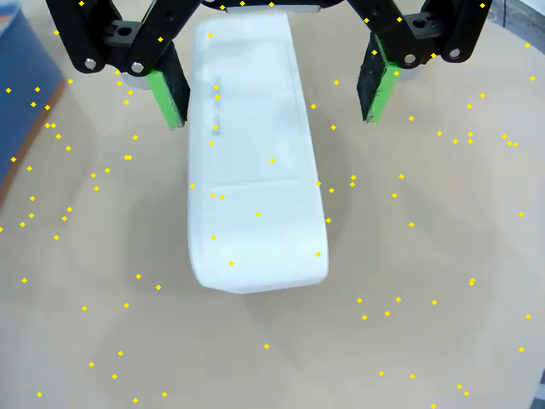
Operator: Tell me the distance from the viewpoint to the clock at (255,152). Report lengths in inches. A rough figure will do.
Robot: Looks like 4 inches.
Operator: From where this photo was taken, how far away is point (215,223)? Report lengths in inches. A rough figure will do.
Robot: Depth: 4 inches.
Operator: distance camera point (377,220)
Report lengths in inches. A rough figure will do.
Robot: Approximately 7 inches.
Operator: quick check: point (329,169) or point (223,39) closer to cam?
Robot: Pretty sure it's point (223,39).
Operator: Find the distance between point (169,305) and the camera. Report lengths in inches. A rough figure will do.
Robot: Point (169,305) sits about 6 inches away.
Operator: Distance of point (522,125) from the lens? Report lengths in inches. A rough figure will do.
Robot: It's about 7 inches away.
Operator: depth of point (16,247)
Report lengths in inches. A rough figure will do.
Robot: That's 7 inches.
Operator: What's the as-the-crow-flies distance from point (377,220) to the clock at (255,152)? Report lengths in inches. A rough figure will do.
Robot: About 4 inches, straight-line.
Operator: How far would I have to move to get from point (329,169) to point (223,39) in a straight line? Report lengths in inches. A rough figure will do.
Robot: It comes to 4 inches.
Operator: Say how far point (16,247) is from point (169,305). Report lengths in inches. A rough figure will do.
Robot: The distance is about 6 inches.
